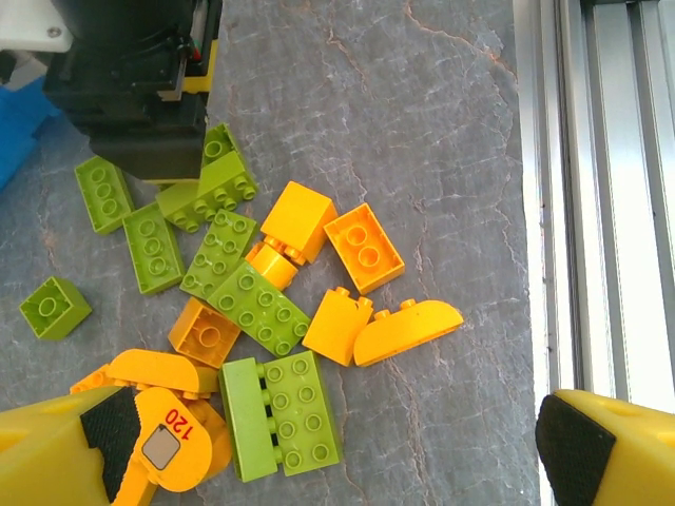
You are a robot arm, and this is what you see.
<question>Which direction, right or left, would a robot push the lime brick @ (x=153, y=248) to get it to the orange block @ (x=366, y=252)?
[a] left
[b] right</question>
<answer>[b]</answer>
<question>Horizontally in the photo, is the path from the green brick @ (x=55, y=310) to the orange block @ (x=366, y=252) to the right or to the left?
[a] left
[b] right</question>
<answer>[b]</answer>
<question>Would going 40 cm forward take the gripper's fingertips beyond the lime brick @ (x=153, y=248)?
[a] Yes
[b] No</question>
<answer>[a]</answer>
